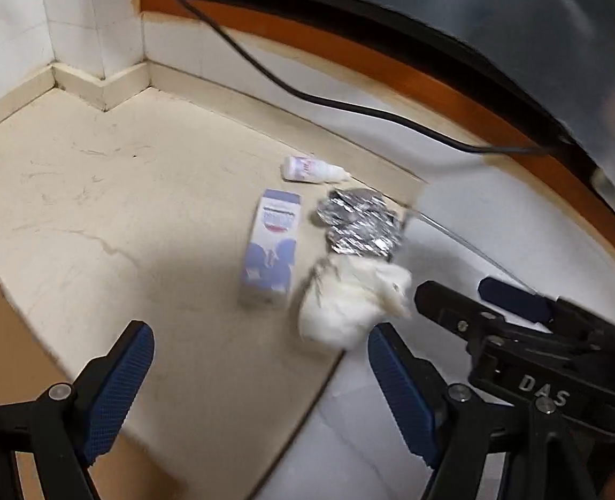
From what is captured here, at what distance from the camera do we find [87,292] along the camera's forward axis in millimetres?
234

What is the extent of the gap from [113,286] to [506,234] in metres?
0.40

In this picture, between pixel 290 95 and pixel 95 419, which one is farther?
pixel 290 95

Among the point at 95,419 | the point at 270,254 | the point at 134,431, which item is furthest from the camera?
the point at 270,254

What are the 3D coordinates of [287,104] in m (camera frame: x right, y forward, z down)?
(-0.019, 0.347, -0.163)

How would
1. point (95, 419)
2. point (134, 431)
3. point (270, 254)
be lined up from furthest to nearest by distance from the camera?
1. point (270, 254)
2. point (134, 431)
3. point (95, 419)

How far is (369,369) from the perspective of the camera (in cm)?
25.8

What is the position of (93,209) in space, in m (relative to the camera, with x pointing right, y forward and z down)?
(-0.213, 0.279, -0.039)

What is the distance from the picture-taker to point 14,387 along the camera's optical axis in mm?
169

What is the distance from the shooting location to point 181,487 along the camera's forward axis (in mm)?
172

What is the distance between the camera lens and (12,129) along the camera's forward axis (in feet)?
1.06

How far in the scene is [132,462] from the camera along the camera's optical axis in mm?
172

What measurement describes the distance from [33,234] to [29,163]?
0.13 meters

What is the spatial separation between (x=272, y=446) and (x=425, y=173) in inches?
11.55

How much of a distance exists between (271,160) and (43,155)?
0.967 ft

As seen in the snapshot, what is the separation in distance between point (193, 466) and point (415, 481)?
0.568 ft

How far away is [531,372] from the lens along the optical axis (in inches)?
5.18

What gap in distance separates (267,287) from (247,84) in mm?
250

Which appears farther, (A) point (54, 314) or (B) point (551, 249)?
(B) point (551, 249)

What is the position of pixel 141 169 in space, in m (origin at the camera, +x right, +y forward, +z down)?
(-0.179, 0.320, -0.087)

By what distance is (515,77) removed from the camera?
0.20 meters

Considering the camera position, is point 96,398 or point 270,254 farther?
point 270,254

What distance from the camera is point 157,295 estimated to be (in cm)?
24.9
